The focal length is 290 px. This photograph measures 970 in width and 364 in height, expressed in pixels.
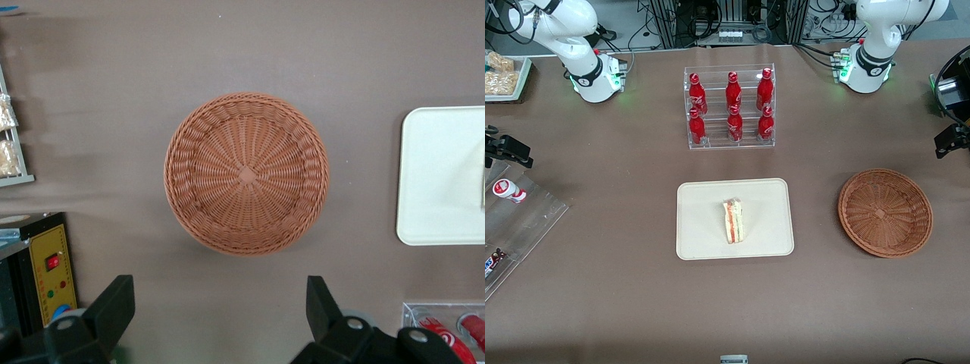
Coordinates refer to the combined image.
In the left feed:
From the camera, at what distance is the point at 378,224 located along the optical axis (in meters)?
0.586

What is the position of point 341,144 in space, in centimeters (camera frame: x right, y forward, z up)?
(18.6, 56.4, 8.0)

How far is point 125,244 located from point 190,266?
0.143m

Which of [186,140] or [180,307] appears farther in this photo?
[180,307]

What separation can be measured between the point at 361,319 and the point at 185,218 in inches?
18.33

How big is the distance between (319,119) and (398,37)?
202mm

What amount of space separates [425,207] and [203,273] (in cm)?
46.4

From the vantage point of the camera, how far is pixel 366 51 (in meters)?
0.537

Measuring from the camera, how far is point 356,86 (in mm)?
547

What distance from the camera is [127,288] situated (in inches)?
5.60

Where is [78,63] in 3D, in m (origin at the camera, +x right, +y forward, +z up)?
(-0.318, 0.558, 0.235)

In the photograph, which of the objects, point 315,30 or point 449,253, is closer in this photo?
point 315,30

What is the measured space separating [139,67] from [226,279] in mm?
454

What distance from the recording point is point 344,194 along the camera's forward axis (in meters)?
0.579

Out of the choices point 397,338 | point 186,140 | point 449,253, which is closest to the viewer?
point 397,338

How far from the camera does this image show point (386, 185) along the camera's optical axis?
1.882ft

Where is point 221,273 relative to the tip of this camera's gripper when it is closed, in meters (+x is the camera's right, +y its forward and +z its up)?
(-0.036, 0.449, -0.130)

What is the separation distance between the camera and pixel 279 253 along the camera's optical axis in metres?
0.602

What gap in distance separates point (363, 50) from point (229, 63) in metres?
0.248

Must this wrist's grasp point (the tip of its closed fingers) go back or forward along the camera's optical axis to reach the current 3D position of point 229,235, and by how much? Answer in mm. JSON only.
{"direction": "forward", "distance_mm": 406}

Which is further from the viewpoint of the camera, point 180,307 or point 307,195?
point 180,307

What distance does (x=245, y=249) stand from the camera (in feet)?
1.795

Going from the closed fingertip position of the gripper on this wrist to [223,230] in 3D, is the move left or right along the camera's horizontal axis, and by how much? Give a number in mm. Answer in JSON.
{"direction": "left", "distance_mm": 28}

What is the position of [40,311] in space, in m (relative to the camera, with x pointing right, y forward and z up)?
(-0.363, 0.521, -0.223)

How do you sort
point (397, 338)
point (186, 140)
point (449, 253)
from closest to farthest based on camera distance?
point (397, 338)
point (186, 140)
point (449, 253)

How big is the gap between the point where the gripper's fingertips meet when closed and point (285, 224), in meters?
0.408

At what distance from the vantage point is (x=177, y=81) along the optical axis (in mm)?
557
